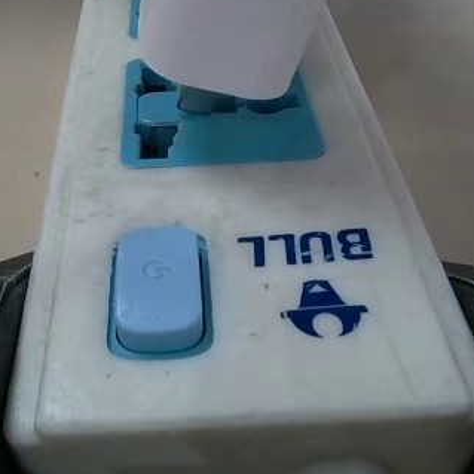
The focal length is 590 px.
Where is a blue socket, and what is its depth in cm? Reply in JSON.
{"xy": [223, 122], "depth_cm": 9.3}
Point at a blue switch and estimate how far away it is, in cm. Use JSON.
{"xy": [159, 293], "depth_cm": 6.9}
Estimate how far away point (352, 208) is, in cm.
8.0
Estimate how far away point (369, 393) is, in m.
0.063
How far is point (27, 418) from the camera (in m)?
0.063
